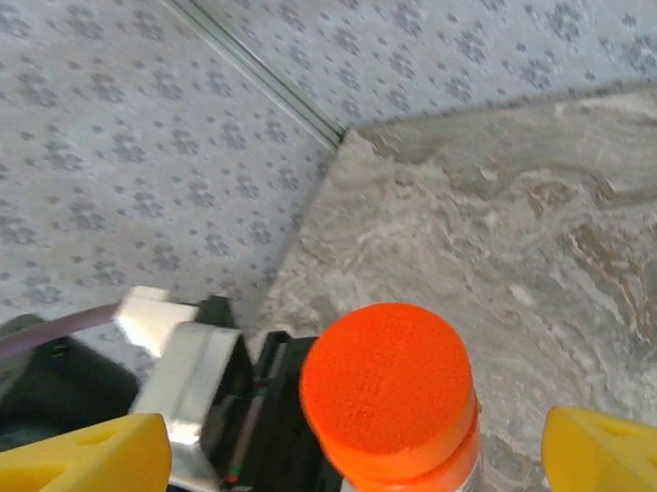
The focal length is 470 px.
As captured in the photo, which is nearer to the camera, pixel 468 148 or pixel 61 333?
pixel 61 333

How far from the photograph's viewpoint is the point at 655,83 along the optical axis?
0.500 metres

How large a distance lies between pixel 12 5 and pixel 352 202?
1.702 feet

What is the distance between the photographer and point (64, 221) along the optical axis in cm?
67.1

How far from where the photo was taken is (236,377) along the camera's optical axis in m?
0.164

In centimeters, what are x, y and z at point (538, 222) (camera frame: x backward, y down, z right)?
(-51.1, -2.6, 23.2)

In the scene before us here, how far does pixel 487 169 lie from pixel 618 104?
16.0cm

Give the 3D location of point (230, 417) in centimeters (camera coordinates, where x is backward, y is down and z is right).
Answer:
(-16.4, 5.9, -3.4)

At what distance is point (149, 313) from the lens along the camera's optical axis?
17.8 cm

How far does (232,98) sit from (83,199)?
0.290 metres

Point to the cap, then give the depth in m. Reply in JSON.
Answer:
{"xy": [386, 387], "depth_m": 0.131}

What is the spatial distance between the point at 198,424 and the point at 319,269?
605 millimetres

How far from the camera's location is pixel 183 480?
15.8cm

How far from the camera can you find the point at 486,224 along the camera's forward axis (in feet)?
1.837

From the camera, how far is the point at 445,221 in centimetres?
60.9

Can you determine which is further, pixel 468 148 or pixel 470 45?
pixel 468 148

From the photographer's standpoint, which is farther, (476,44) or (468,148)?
(468,148)

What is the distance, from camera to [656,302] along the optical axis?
39.3 cm
